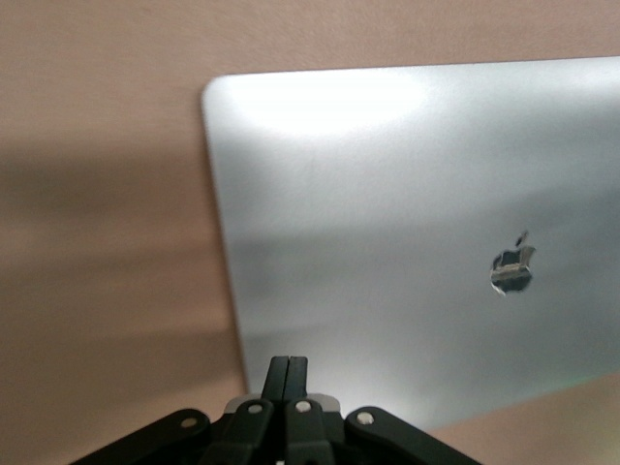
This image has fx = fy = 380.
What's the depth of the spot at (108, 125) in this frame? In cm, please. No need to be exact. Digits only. 14
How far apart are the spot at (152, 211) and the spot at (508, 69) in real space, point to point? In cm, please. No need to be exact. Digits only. 18
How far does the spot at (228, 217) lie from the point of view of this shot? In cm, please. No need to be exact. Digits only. 16
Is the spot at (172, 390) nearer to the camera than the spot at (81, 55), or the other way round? spot at (81, 55)
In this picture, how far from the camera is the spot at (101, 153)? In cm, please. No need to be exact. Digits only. 14
